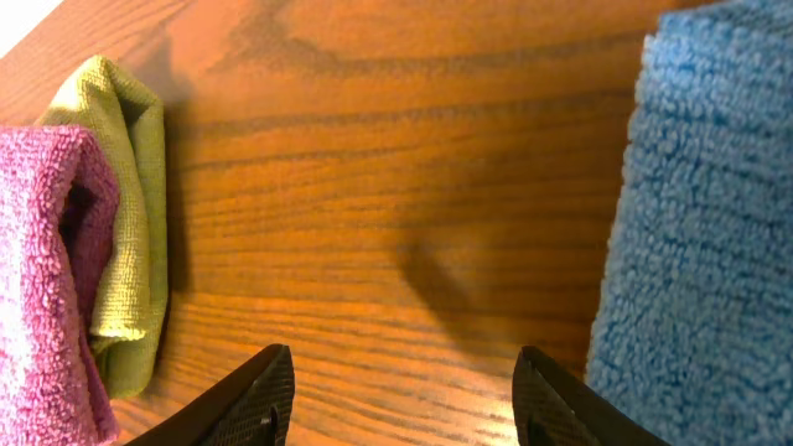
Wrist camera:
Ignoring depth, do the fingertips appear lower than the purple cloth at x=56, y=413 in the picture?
no
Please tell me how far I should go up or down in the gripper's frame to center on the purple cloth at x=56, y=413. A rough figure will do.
down 6 cm
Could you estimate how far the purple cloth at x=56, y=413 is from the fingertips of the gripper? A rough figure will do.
15 cm
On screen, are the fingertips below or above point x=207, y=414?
above
